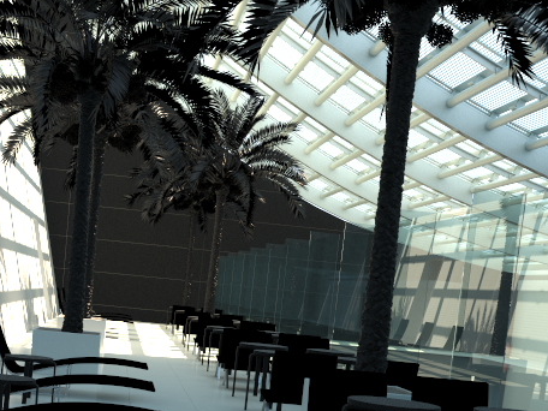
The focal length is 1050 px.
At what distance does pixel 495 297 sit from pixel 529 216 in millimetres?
797

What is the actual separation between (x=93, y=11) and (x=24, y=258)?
13.6 metres

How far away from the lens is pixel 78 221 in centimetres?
1590

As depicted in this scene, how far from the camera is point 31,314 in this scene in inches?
1090

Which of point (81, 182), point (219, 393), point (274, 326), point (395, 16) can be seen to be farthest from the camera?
point (274, 326)

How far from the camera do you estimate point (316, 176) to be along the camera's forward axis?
123 ft

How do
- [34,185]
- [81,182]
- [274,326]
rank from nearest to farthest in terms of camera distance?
[81,182] → [274,326] → [34,185]

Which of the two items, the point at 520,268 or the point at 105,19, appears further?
the point at 105,19

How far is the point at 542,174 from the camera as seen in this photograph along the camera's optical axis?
23.3 m

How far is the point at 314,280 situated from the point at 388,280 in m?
8.07

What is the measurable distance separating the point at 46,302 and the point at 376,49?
1704 cm

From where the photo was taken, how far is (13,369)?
1265 cm

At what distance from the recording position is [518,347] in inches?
391

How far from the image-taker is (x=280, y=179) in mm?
29883

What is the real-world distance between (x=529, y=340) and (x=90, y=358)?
584 cm

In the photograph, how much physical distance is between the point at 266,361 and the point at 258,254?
41.8ft

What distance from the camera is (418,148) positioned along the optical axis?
2891cm

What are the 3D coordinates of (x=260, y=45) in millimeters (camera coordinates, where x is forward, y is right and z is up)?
(9623, -136, 1354)

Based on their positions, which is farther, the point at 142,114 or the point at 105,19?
the point at 142,114

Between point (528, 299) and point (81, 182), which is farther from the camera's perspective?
point (81, 182)

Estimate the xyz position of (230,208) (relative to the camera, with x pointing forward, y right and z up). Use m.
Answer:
(37.37, -1.54, -0.13)

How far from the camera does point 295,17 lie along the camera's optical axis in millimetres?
22649

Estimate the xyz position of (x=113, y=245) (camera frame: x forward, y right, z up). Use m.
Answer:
(40.35, -6.13, -1.50)
